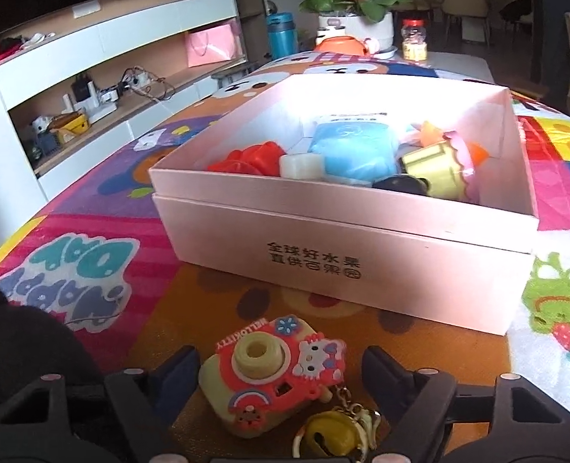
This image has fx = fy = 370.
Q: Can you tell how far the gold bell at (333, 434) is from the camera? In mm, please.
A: That's 123 millimetres.
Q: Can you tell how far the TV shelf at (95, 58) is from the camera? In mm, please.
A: That's 1534 millimetres.
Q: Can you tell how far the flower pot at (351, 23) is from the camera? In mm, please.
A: That's 1063 millimetres.
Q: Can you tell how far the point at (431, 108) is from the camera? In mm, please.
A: That's 286 millimetres.
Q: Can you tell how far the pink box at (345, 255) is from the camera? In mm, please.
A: That's 172 millimetres.
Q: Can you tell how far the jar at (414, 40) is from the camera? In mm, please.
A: That's 1088 millimetres.
